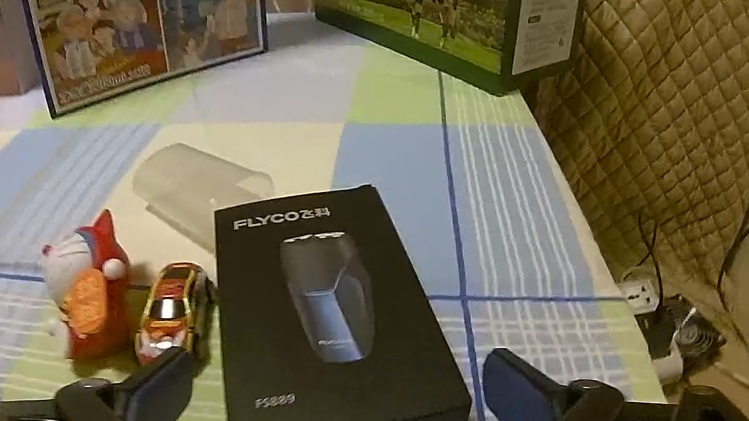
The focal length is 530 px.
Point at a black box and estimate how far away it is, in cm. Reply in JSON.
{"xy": [345, 389], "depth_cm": 16.6}
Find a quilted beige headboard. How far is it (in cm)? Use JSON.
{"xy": [659, 123], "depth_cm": 59.0}
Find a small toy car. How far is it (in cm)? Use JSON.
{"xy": [175, 319], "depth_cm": 22.8}
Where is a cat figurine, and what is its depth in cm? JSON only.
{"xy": [84, 268], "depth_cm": 22.5}
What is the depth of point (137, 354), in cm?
21.9
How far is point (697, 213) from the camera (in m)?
0.648
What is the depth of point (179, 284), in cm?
24.1
